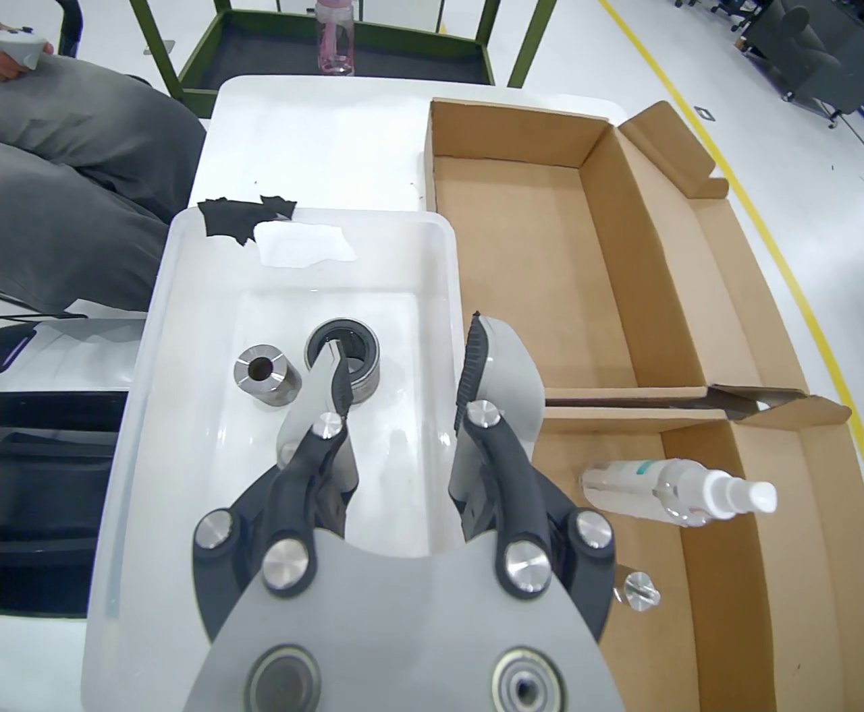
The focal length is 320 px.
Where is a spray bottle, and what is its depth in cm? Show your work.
Position in the image: (661, 489)
Edge pixels: (672, 524), (685, 459)
Span in the image = sqrt((685 - 672)^2 + (524 - 459)^2) = 66 px
Real span: about 4.1 cm
Depth = focal length * real span / span in the image = 320 * 4.1 / 66 = 19.9 cm
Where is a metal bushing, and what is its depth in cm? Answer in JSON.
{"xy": [265, 375], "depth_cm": 24.7}
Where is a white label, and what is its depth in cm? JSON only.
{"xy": [305, 246], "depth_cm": 26.0}
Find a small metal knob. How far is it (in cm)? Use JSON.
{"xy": [640, 592], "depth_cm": 20.8}
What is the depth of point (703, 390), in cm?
24.7
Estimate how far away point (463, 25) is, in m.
1.753
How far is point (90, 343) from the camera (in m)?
0.493
